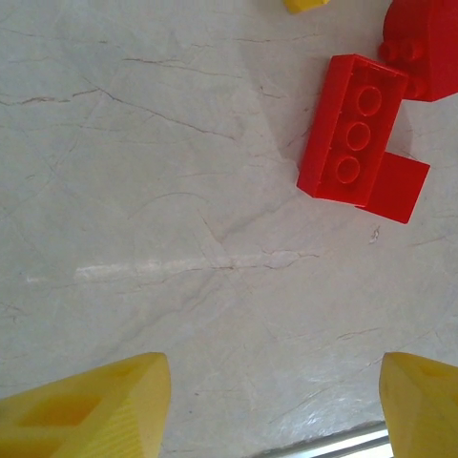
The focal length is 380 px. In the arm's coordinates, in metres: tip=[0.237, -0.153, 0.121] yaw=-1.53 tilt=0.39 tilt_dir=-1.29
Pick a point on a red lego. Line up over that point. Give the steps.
Red lego: at (423, 45)
Going straight down, the gripper lands at: (193, 232)
Offset right in the image ≈ 0.098 m
Offset up in the image ≈ 0.083 m
Image right, in the arm's axes = (cos(yaw), sin(yaw)) = (cos(-1.53), sin(-1.53)) = (0.041, -0.999)
Image up, in the arm's axes = (-sin(yaw), cos(yaw)) = (0.999, 0.041)
Move = offset right × image right + offset up × image up = 0.098 × (0.041, -0.999) + 0.083 × (0.999, 0.041) = (0.087, -0.094) m
New position = tip + move = (0.237, -0.153) + (0.087, -0.094) = (0.324, -0.247) m
Length of the move = √(0.087² + (-0.094)²) = 0.128 m
Already lined up (within 0.02 m)? 0.128 ≥ 0.02, so no
